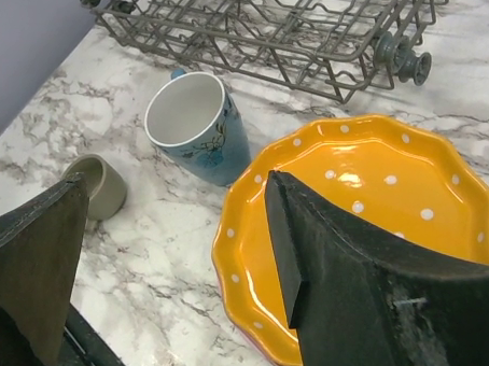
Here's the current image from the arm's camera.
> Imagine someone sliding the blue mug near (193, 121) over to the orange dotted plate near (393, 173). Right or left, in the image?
right
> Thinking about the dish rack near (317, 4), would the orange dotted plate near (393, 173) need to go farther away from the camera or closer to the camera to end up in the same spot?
farther
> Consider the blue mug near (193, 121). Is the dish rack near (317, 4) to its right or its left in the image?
right
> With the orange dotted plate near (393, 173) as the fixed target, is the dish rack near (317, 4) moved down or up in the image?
down
